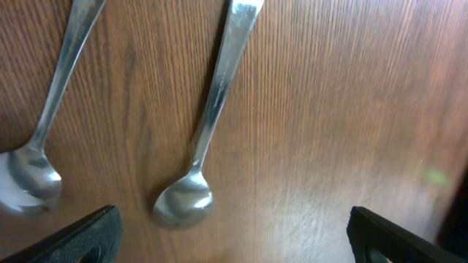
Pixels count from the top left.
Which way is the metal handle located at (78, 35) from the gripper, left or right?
left
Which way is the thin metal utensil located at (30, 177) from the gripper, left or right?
left
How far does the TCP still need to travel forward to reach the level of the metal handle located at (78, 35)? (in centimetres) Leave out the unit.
6.6
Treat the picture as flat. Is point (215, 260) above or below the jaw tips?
below
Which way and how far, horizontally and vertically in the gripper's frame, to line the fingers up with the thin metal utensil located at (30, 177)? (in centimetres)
13.2 to the left, then 2.1 down
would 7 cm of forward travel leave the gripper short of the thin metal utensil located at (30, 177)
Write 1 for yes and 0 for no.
0
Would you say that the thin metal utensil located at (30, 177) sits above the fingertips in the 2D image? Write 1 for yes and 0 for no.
1
